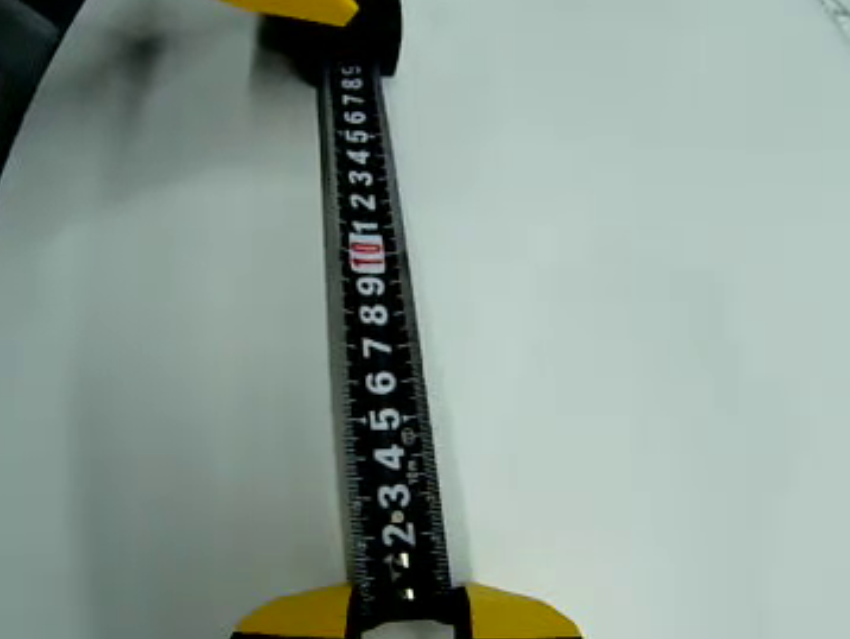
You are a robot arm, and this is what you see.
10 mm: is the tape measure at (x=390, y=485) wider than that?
Yes.
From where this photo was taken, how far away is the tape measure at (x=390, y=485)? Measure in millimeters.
115
